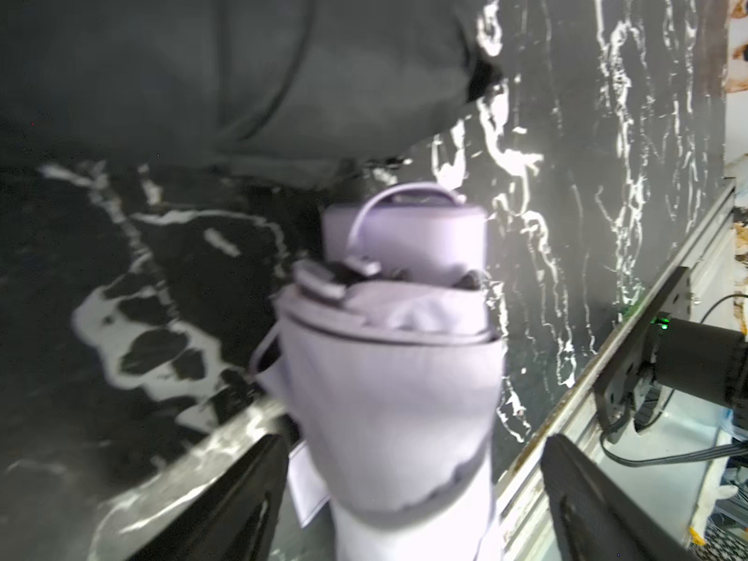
Lining the jaws up with the folded lilac fabric umbrella at <390, 388> requires a translation of 0.3 in left and 1.2 in up.
